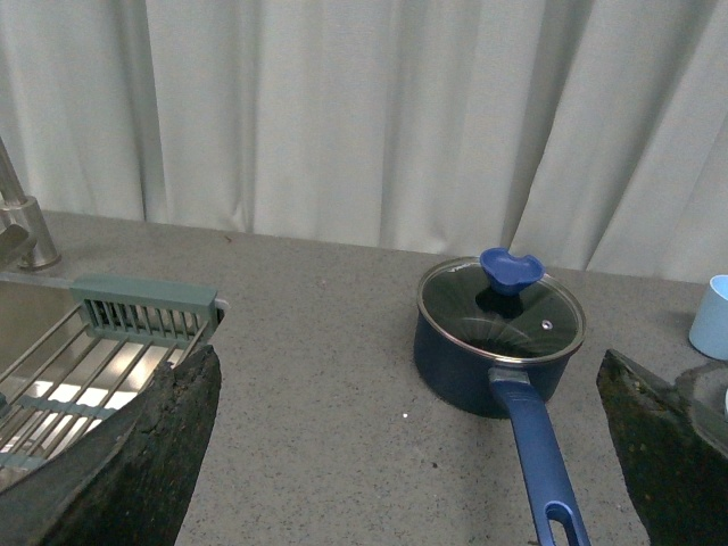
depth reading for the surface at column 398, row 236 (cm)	71.1
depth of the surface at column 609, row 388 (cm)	9.5
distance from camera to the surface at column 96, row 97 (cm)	63.3
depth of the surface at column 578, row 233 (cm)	67.1
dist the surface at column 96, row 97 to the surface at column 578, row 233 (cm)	72.1
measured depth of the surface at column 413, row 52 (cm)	57.0
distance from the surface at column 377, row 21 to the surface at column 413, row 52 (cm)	6.1
